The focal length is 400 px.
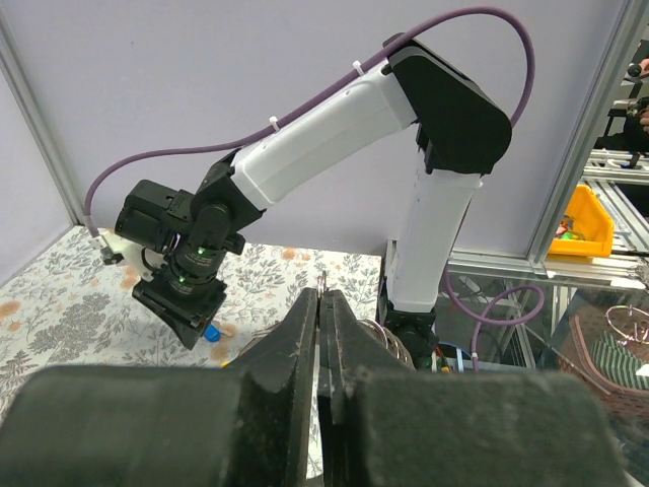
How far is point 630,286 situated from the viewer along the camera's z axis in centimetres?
73.2

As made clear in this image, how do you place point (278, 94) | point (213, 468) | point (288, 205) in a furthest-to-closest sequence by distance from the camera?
point (288, 205) > point (278, 94) > point (213, 468)

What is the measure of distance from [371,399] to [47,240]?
102.4cm

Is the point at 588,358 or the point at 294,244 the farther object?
the point at 294,244

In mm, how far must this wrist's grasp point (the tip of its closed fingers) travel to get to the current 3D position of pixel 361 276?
616

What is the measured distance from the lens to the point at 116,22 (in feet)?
2.189

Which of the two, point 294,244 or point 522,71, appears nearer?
point 522,71

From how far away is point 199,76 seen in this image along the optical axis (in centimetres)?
70.0

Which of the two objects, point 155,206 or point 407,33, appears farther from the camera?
point 155,206

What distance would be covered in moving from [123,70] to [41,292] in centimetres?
43.8

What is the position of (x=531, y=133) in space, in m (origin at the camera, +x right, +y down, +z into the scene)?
(0.348, -0.197, 0.664)

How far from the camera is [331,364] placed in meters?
0.080

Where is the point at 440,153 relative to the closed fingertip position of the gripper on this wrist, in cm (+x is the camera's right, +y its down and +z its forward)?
(10.4, -10.3, 19.9)

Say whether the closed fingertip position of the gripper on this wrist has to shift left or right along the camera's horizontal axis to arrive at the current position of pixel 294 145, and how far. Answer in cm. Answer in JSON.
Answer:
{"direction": "left", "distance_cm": 2.6}

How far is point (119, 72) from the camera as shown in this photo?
0.719 metres

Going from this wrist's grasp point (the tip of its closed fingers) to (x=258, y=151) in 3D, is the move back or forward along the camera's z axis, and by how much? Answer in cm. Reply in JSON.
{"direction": "forward", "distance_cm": 22.8}

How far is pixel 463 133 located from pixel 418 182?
0.074m

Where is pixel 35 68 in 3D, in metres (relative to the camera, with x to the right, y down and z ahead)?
(-0.552, -0.342, 0.738)

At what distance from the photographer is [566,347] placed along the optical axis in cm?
64.0

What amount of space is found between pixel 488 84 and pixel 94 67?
2.291 feet

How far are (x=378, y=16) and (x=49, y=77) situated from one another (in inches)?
24.79

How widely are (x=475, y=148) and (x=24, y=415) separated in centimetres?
36.0

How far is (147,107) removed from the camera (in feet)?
2.464

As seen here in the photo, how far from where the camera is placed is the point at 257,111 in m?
0.722

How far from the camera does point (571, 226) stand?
87.9 centimetres

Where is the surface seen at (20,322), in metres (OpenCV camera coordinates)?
(-0.525, 0.125, 0.667)

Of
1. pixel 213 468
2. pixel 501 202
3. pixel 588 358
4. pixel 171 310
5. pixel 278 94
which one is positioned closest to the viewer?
pixel 213 468
